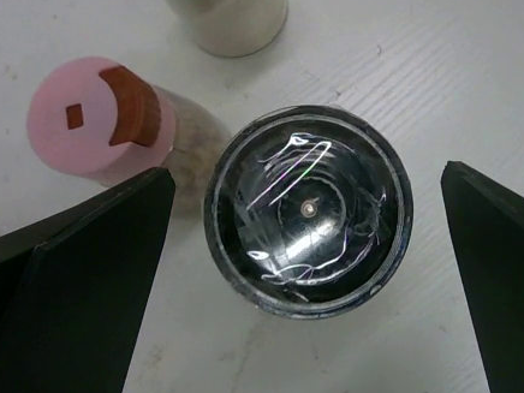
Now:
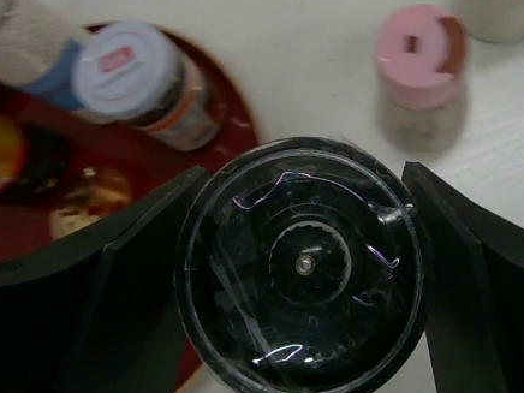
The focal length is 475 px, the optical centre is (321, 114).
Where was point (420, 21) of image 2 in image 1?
[78, 81]
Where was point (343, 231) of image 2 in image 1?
moved
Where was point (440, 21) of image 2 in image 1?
[101, 75]
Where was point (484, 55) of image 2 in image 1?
[236, 73]
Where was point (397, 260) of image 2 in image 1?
moved
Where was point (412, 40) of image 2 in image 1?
[76, 109]
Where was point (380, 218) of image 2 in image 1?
moved
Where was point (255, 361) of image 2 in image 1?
moved
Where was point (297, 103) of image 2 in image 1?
[31, 194]
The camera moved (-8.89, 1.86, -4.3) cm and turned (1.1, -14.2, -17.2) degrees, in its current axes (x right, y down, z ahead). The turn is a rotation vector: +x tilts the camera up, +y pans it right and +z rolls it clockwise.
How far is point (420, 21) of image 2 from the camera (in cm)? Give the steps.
In image 1: (78, 81)
Lens distortion: small
Without the rotation = (78, 81) rotated by (-1.1, 14.2, 17.2) degrees = (228, 45)
Disparity in x = 228 - 420 = -192 px
Pixels from centre = 228 - 321 = -93 px
Depth = (focal length × move right - pixels from centre × move ahead) / disparity = (475 × (-8.89) - (-93) × (-4.3)) / (-192) = (-4222.75 - 399.9) / (-192) = -4622.65 / (-192) = 24.1 cm
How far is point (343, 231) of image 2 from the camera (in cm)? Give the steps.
In image 1: it moved, so can't triangulate
Depth by eye ≈ 10.9 cm
